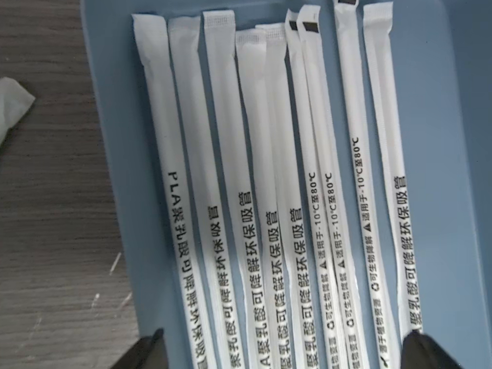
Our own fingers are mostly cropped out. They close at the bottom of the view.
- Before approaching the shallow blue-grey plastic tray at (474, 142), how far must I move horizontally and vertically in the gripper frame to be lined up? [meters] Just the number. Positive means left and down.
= -0.110, -0.021
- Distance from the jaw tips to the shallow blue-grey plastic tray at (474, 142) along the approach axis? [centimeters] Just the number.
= 10.5
